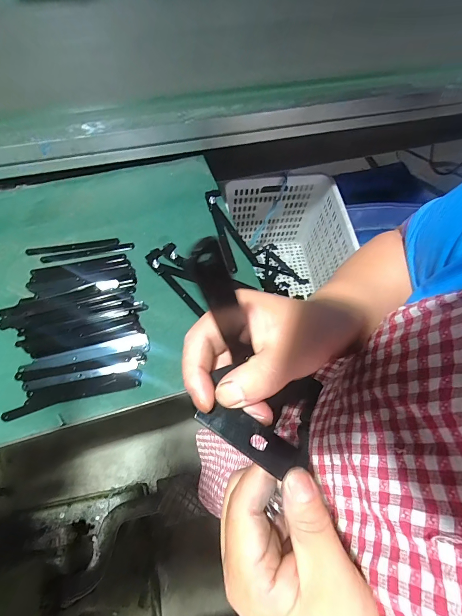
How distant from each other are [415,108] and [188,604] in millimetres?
1538

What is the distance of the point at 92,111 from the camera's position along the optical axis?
2.277 feet

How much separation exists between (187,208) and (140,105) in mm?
234

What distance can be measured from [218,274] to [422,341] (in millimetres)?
488

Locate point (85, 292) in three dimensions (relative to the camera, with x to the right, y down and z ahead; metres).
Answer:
(-0.291, -0.028, 0.603)

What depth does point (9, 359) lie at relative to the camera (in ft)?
1.756

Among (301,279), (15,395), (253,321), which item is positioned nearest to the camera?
(253,321)

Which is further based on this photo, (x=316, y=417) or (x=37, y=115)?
(x=37, y=115)

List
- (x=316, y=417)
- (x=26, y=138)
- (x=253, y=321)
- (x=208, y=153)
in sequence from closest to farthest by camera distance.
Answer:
(x=253, y=321) → (x=316, y=417) → (x=26, y=138) → (x=208, y=153)

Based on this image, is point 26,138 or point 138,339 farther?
point 26,138

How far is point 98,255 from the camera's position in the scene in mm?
662

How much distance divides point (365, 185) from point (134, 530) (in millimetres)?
1623

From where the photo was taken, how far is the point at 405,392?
0.191m

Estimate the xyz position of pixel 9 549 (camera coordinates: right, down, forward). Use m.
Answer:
(-0.655, 0.717, 0.829)

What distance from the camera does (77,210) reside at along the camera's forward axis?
71.3cm

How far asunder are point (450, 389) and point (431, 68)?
990 mm

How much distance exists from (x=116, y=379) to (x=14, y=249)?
382mm

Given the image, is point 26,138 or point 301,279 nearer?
point 26,138

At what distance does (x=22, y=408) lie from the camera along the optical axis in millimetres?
504

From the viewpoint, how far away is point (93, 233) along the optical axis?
2.250ft

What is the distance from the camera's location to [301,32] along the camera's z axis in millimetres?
1007

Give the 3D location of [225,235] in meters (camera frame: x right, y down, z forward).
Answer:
(-0.013, -0.154, 0.682)

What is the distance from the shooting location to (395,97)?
79.3 centimetres
